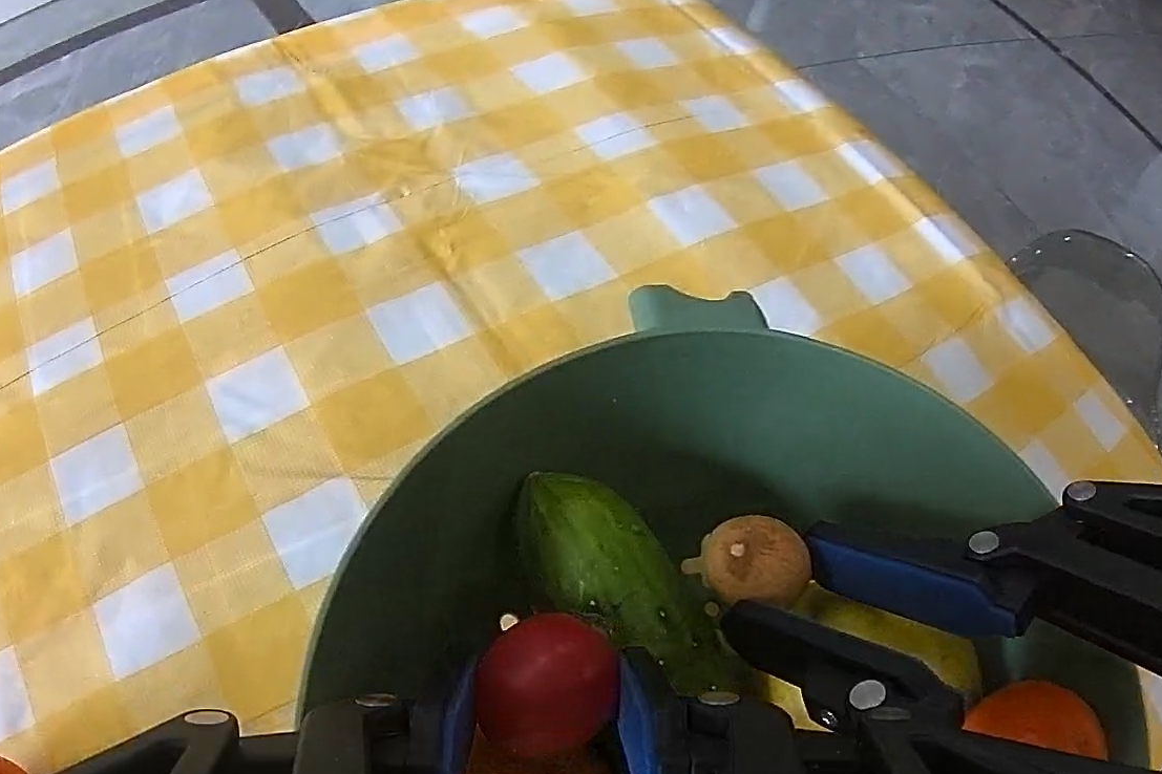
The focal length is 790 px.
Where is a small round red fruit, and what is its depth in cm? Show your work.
Position in the image: (547, 696)
Edge pixels: (547, 613), (547, 756)
Size in pixels = 756 − 613 = 143 px
Real size ≈ 2.8 cm
Distance from the camera = focal length × real size ÷ size in pixels = 790 × 2.8 ÷ 143 = 15.5 cm
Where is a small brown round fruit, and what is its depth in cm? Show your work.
Position in the image: (755, 560)
Edge pixels: (699, 558), (810, 562)
Size in pixels = √((810 − 699)² + (562 − 558)²) = 111 px
Real size ≈ 2.6 cm
Distance from the camera = focal length × real size ÷ size in pixels = 790 × 2.6 ÷ 111 = 18.5 cm
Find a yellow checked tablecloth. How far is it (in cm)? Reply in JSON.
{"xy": [237, 254], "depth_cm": 27.8}
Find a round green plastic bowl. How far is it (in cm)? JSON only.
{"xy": [718, 411], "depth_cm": 20.1}
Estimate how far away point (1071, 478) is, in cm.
28.0
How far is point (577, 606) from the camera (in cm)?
18.0
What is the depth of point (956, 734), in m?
0.09
